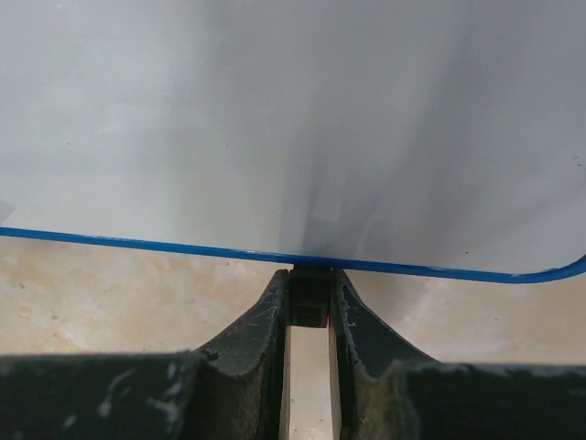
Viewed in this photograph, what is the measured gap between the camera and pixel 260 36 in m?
0.083

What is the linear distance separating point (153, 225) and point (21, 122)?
1.81 inches

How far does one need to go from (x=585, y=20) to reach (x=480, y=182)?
0.043m

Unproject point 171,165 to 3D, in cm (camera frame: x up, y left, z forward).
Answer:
(1.5, 3.4, 11.4)

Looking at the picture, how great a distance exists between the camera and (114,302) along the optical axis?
196 mm

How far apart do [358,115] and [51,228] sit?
119 mm

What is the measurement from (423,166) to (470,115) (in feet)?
0.058

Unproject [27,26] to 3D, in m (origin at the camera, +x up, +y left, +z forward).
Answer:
(0.041, 0.056, 0.088)

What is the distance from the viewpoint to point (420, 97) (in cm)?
8.8

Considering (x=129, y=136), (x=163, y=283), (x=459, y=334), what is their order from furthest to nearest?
(x=163, y=283), (x=459, y=334), (x=129, y=136)

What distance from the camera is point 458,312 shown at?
6.36 inches

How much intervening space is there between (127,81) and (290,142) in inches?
1.60

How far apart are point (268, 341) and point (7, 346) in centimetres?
20.1

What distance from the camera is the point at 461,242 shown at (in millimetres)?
124

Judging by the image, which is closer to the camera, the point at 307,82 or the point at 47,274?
the point at 307,82

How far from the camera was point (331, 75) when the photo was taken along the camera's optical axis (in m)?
0.087

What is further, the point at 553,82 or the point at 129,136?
the point at 129,136

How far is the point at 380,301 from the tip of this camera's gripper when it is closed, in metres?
0.038

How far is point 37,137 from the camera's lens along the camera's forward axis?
0.373ft

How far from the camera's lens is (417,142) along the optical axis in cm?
9.7

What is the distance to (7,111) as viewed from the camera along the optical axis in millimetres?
108

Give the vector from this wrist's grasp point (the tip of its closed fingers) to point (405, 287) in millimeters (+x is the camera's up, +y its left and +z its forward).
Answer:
(-7, -39, 15)

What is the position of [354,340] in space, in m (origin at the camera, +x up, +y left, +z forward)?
(-0.025, -0.013, 0.080)

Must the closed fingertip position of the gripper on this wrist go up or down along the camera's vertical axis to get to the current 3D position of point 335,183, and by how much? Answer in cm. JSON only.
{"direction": "up", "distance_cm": 3.2}

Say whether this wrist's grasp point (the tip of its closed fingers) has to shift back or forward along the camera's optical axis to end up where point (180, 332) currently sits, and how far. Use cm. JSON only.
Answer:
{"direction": "forward", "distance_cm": 4.4}

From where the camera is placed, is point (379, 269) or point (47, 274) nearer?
point (379, 269)

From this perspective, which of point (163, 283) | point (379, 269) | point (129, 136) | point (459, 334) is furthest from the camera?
point (163, 283)
